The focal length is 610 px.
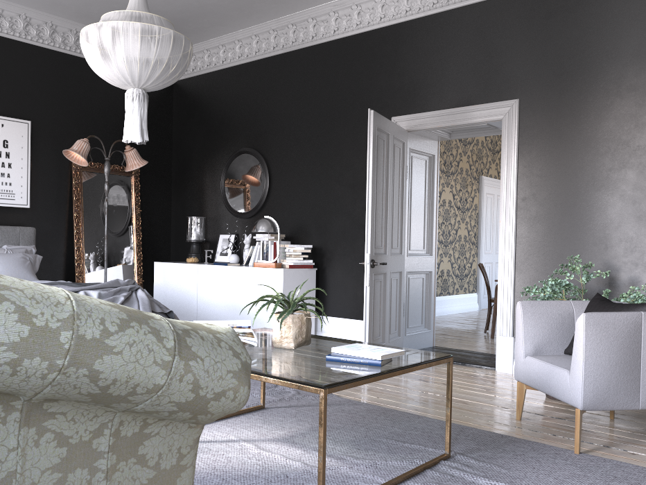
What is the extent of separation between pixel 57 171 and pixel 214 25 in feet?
8.91

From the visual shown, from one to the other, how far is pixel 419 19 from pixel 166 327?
5.89 meters

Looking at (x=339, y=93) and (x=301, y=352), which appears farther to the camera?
(x=339, y=93)

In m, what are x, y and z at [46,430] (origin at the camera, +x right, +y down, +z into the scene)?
(-0.55, 0.38, 1.22)

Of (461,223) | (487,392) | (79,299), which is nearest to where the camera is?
(79,299)

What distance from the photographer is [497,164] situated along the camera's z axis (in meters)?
12.2

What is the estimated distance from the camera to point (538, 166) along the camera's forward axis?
5.59 metres

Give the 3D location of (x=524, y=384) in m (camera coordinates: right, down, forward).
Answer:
(1.33, 0.93, 4.04)

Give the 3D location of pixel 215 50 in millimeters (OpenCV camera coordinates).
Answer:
(-1462, -2608, 8431)

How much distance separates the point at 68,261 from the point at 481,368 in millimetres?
5270

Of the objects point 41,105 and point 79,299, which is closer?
point 79,299

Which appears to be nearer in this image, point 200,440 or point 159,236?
point 200,440

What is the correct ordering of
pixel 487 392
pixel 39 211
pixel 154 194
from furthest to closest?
1. pixel 154 194
2. pixel 39 211
3. pixel 487 392

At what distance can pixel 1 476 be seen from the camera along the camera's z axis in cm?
117

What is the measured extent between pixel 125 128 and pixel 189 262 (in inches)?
152

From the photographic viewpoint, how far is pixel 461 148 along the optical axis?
11091mm

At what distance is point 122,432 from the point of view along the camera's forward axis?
1.34 meters

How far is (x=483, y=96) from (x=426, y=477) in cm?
403

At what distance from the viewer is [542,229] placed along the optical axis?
18.2 feet

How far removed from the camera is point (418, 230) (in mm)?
6820

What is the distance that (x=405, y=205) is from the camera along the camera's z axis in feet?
21.2

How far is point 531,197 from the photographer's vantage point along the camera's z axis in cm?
563

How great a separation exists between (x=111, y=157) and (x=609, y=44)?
6.14 meters
